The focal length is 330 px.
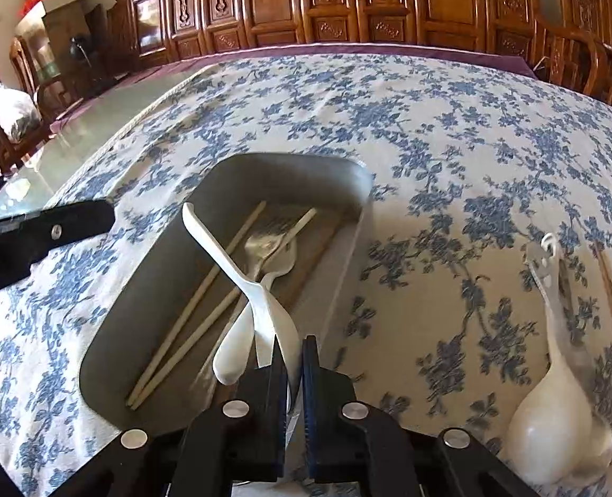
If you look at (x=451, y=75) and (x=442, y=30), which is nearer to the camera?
(x=451, y=75)

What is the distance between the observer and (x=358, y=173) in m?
0.22

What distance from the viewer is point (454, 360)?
0.560 ft

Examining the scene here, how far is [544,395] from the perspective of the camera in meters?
0.13

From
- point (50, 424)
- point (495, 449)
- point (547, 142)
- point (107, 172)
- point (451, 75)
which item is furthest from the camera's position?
point (451, 75)

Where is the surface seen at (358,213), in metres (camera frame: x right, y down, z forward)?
(0.039, -0.026, 0.243)

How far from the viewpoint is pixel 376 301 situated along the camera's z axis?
20.5 centimetres

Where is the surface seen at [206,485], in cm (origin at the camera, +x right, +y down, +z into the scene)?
(-2.0, 4.7, 5.0)

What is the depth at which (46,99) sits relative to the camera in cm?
114.0

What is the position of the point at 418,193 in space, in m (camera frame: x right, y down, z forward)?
(0.097, -0.049, 0.270)

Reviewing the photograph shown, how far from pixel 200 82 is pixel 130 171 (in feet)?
1.08

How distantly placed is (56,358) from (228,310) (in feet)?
0.53

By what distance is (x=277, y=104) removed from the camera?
0.43 m

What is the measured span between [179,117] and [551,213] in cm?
52.1

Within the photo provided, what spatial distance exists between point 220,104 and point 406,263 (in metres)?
0.40

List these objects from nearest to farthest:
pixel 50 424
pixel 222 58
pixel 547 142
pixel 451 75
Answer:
1. pixel 50 424
2. pixel 547 142
3. pixel 451 75
4. pixel 222 58

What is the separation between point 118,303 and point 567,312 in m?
0.29

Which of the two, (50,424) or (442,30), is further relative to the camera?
(442,30)

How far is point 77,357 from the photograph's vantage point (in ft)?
0.65

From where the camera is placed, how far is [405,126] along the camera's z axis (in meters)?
0.35

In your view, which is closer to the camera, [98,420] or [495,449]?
[495,449]

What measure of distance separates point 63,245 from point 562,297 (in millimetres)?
304

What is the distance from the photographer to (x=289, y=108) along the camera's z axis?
41.6 cm
